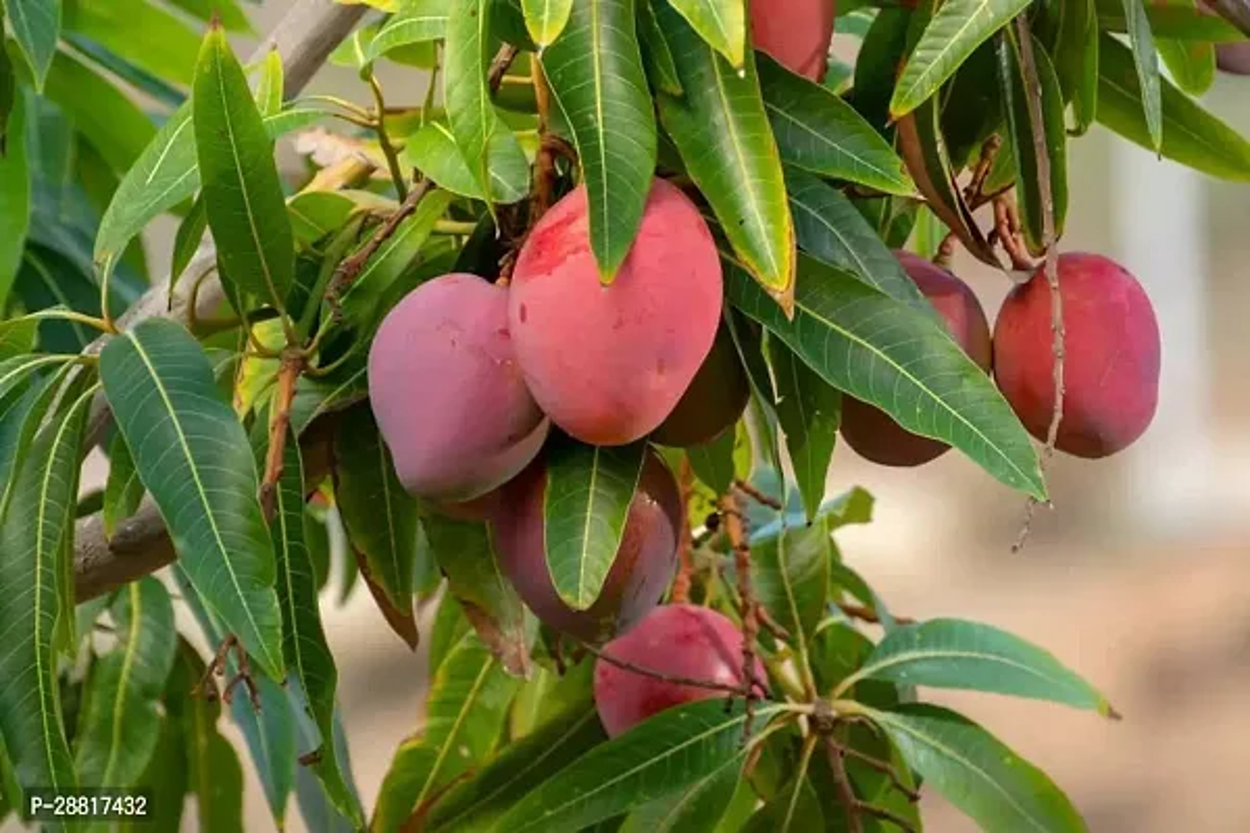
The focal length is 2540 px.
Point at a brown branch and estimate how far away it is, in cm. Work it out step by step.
Pixel: (1048, 257)
Opposite edges: (1023, 15), (1023, 544)
Size in the image = 544 − 15 = 529 px
True size ≈ 22.2 cm
Distance = focal length × true size / size in the image = 2540 × 22.2 / 529 = 106.6 cm
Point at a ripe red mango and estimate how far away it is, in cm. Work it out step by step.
Pixel: (615, 321)
Opposite edges: (569, 434), (665, 182)
Size in the image = √((665 − 569)² + (434 − 182)²) = 270 px
True size ≈ 10.4 cm
Distance = focal length × true size / size in the image = 2540 × 10.4 / 270 = 97.8 cm
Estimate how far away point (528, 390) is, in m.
1.02
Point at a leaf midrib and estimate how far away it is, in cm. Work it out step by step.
Pixel: (201, 490)
Opposite edges: (130, 332), (271, 665)
Size in the image = √((271 − 130)² + (665 − 332)²) = 362 px
True size ≈ 15.0 cm
Distance = focal length × true size / size in the image = 2540 × 15.0 / 362 = 105.2 cm
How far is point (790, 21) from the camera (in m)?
1.05
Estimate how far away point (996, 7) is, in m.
1.00
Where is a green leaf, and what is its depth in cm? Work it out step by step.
Pixel: (307, 627)
Opposite edges: (290, 436), (344, 815)
Size in the image = √((344 − 290)² + (815 − 436)²) = 383 px
True size ≈ 16.6 cm
Distance = focal length × true size / size in the image = 2540 × 16.6 / 383 = 110.1 cm
